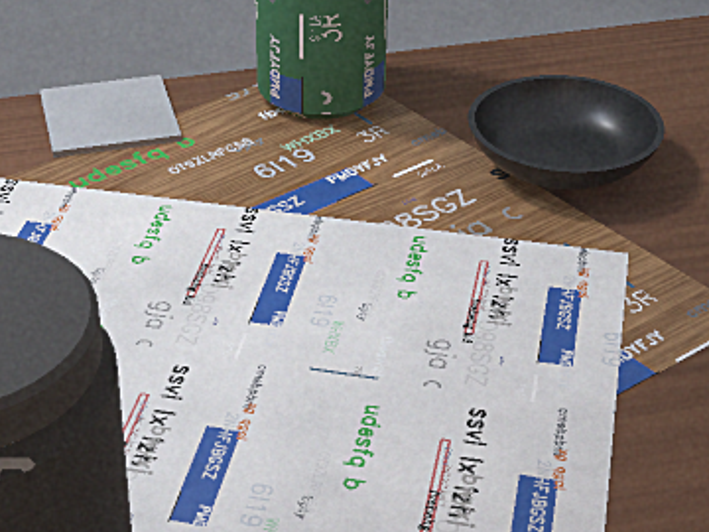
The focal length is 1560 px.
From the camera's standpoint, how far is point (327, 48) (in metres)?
0.718

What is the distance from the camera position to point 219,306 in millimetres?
624

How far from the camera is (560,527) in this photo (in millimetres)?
530

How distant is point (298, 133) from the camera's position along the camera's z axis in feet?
2.414

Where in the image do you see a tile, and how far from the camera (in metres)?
(109, 115), 0.740 metres

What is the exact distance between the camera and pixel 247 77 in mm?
780

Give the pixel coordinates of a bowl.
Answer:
(566,131)
